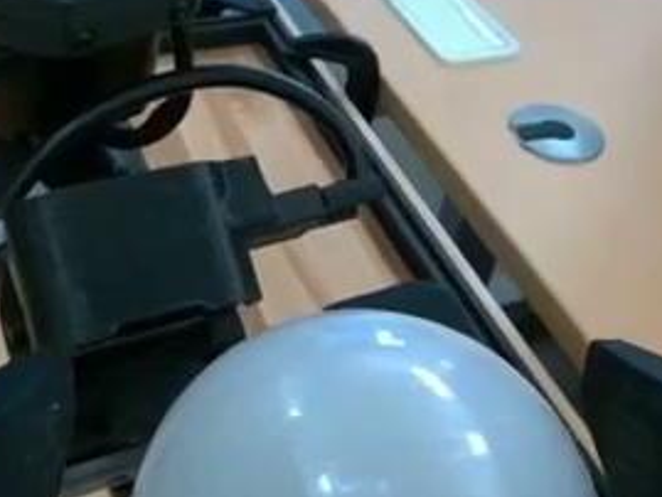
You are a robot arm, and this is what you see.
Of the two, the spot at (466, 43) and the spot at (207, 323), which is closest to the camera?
The spot at (207, 323)
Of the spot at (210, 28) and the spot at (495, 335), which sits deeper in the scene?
The spot at (210, 28)
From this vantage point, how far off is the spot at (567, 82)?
738 mm
